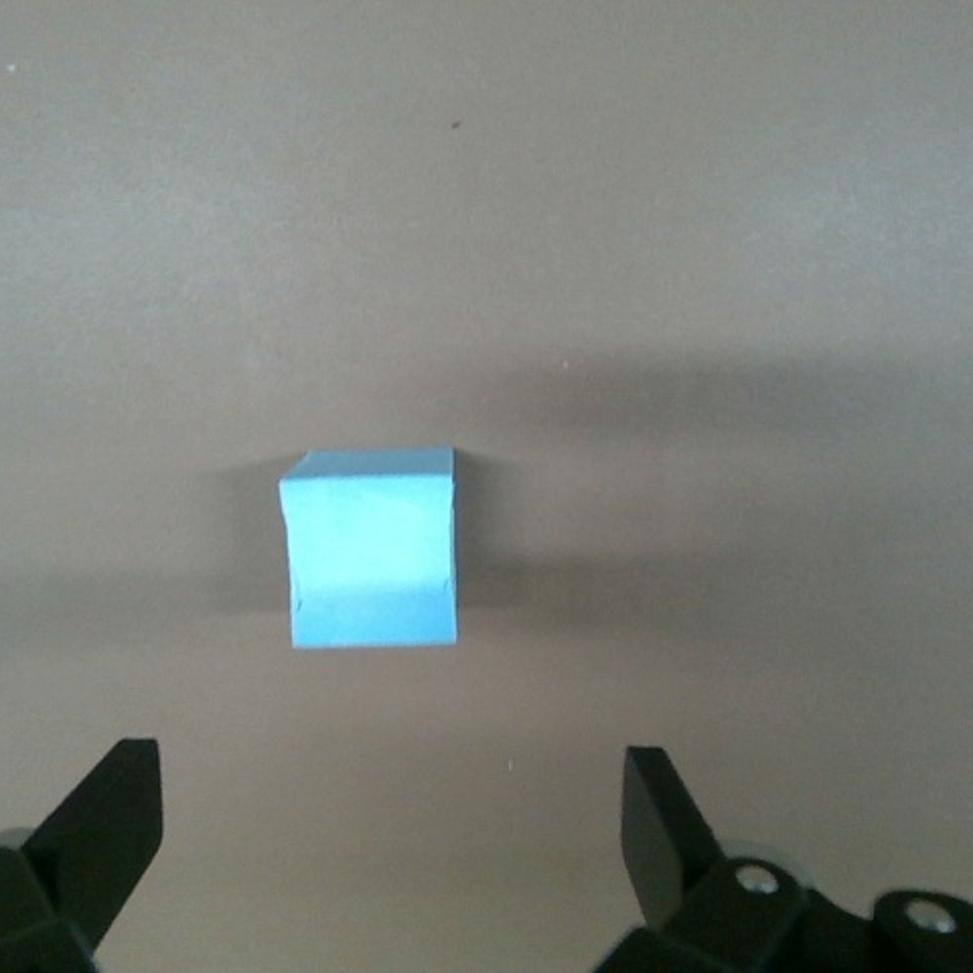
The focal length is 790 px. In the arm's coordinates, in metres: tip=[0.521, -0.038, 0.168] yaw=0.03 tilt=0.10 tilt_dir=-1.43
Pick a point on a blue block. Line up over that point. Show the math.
Blue block: at (365, 511)
Spot straight below the gripper: (408, 617)
Gap right in the image: about -0.014 m
Gap up in the image: about 0.037 m
Image right, in the arm's axes = (cos(yaw), sin(yaw)) = (cos(0.03), sin(0.03)) = (1.000, 0.030)
Image up, in the arm's axes = (-sin(yaw), cos(yaw)) = (-0.030, 1.000)
Move = gap right * image right + gap up * image up = -0.014 * (1.000, 0.030) + 0.037 * (-0.030, 1.000) = (-0.015, 0.037) m
Goal = tip + move = (0.521, -0.038) + (-0.015, 0.037) = (0.506, -0.001) m
Distance to move = sqrt((-0.015)^2 + 0.037^2) = 0.040 m
Lined up already (within 0.02 m)? 0.040 >= 0.02, so no
